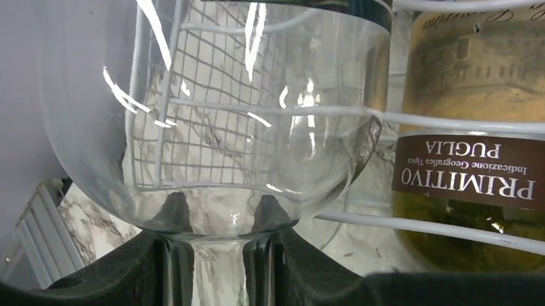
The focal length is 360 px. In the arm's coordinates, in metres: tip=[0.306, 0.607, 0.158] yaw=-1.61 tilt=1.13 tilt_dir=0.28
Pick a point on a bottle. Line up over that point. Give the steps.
Bottle: at (497, 62)
Going straight down, the gripper lands at: (224, 213)
Error right in the picture ≈ 0.100 m
Error up in the picture ≈ 0.058 m
Picture right, in the arm's axes = (cos(yaw), sin(yaw)) = (cos(-1.61), sin(-1.61)) = (-0.039, -0.999)
Picture up, in the arm's axes = (-sin(yaw), cos(yaw)) = (0.999, -0.039)
Move = error right × picture right + error up × picture up = 0.100 × (-0.039, -0.999) + 0.058 × (0.999, -0.039) = (0.054, -0.102) m
Target = tip + move = (0.306, 0.607) + (0.054, -0.102) = (0.360, 0.505) m
Length of the move = √(0.054² + (-0.102)²) = 0.115 m
Lined up before moving (within 0.02 m)? 0.115 ≥ 0.02, so no
